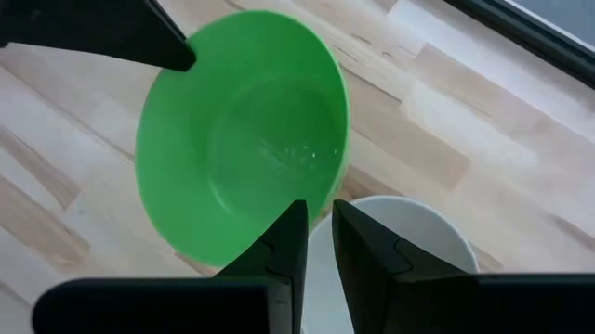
Operator: If the camera pans right, does the white bowl at <402, 213> leave the frame earlier or later than whatever is at the centre right now?
Robot: later
Operator: Would a small pan to the left move the white bowl at <402, 213> closer to the edge of the picture?
Robot: yes
